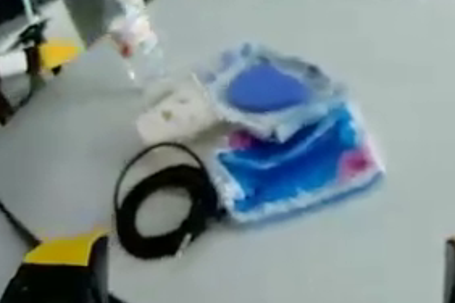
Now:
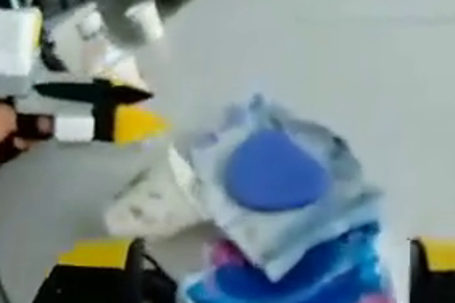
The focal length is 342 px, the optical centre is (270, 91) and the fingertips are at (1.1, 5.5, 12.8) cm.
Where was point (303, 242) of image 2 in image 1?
[297, 118]
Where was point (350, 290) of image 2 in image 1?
[335, 148]
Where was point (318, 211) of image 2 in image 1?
[304, 104]
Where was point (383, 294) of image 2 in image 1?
[358, 148]
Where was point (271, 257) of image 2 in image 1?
[277, 127]
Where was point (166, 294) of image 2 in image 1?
[199, 169]
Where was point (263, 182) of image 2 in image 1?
[259, 95]
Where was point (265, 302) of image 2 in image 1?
[274, 158]
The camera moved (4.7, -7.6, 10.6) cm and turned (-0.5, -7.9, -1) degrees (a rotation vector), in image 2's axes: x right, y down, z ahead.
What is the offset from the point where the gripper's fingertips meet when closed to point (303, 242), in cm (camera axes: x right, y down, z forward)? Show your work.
Same point in image 1: (297, 118)
Lens distortion: too large to triangulate
Estimated depth ≈ 20.2 cm
Right of the camera ≈ 2.1 cm
Down from the camera ≈ 9.6 cm
From the fingertips = (right, down, depth) − fingertips = (2.1, 9.6, 20.2) − (1.1, 5.5, 12.8) = (1.0, 4.1, 7.4) cm
Between the fingers? no
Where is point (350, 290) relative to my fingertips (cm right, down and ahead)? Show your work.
Same point in image 1: (335, 148)
Lens distortion: too large to triangulate
Estimated depth ≈ 17.9 cm
Right of the camera ≈ 4.9 cm
Down from the camera ≈ 12.2 cm
From the fingertips = (right, down, depth) − fingertips = (4.9, 12.2, 17.9) − (1.1, 5.5, 12.8) = (3.8, 6.7, 5.1) cm
Between the fingers? no
